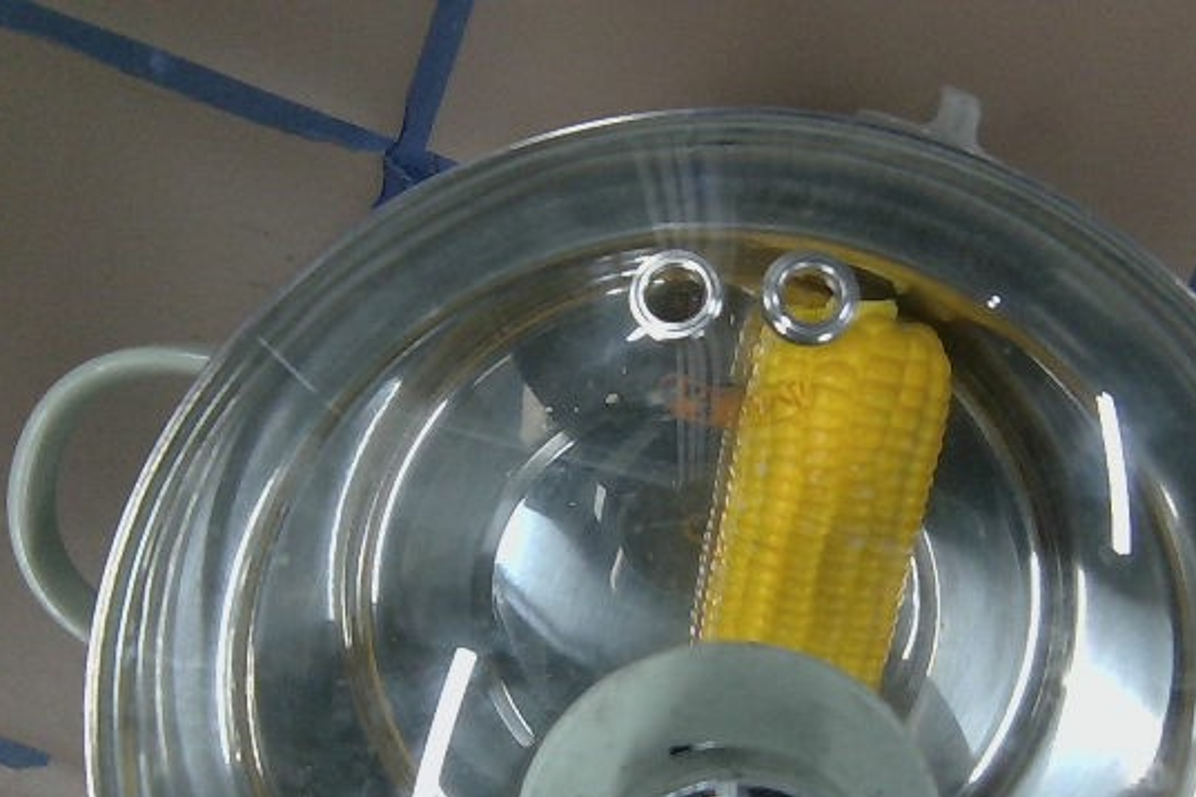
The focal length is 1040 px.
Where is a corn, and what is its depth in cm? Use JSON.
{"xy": [834, 450], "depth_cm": 23.3}
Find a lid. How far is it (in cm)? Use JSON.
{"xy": [417, 513], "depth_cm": 27.2}
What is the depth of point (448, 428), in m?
0.27
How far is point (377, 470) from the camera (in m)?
0.25
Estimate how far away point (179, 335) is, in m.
0.33
